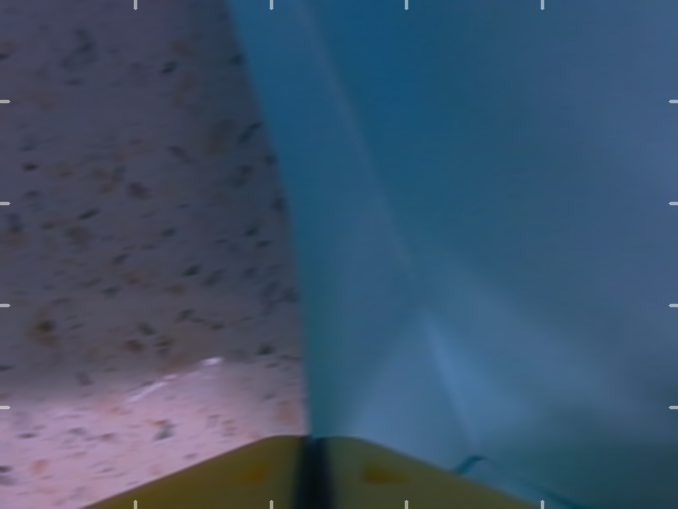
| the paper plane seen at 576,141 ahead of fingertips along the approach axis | 3.7 cm. |
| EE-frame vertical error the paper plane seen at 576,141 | Up by 3.2 cm. |
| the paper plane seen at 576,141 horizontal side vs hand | Right. |
